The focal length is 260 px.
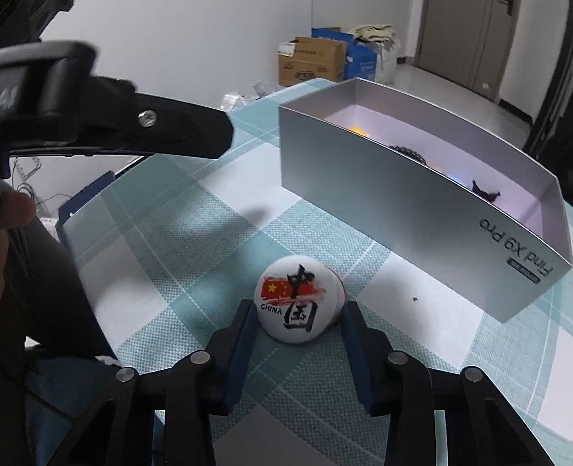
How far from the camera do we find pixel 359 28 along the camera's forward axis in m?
1.051

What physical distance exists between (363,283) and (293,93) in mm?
266

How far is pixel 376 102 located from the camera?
18.6 cm

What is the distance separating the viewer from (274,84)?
41.26 inches

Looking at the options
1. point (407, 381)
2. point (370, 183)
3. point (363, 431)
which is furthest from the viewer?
point (370, 183)

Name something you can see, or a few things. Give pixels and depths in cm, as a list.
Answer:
- white round badge [298, 301]: 11.4 cm

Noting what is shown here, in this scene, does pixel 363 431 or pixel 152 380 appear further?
pixel 363 431

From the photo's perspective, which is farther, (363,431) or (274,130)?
(274,130)

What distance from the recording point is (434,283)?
0.131 meters

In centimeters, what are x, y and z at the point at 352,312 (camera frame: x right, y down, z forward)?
(2.7, 3.3, 10.3)

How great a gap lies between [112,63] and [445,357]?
996 millimetres

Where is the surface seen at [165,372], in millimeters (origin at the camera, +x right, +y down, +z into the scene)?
(-40, 45, 70)

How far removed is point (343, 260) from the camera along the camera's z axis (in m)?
0.145

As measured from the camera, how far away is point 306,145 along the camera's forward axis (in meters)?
0.145

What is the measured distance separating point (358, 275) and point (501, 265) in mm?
79

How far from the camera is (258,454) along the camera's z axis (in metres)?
0.081

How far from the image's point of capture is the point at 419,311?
4.79 inches

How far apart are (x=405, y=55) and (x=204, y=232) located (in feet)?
8.613
